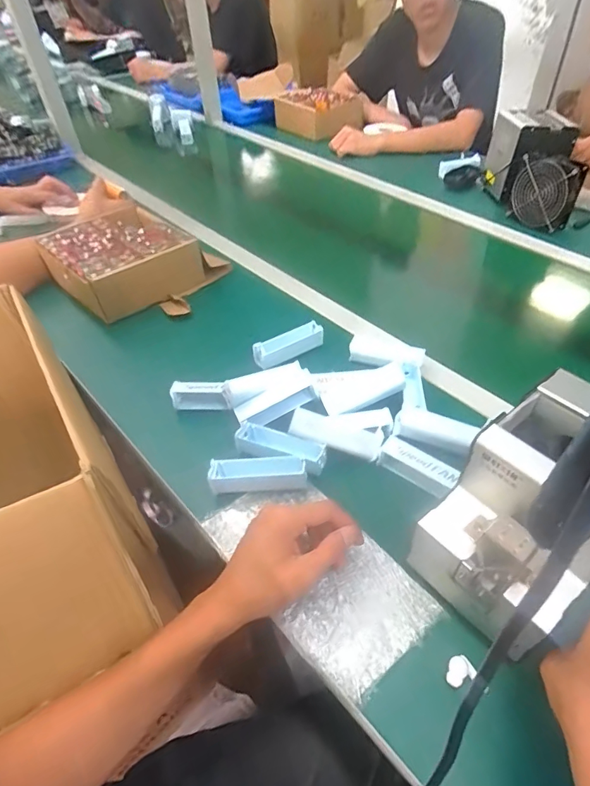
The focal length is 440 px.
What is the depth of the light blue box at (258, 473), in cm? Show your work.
Endpoints: (207, 477), (307, 472)
True size ≈ 10.5 cm
Size in pixels = √((307 - 207)² + (477 - 472)²) = 100 px
Distance = focal length × true size / size in pixels = 440 × 10.5 / 100 = 46.2 cm
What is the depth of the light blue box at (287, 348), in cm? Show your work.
Endpoints: (253, 360), (323, 331)
True size ≈ 10.7 cm
Size in pixels = √((323 - 253)² + (360 - 331)²) = 76 px
Distance = focal length × true size / size in pixels = 440 × 10.7 / 76 = 61.9 cm
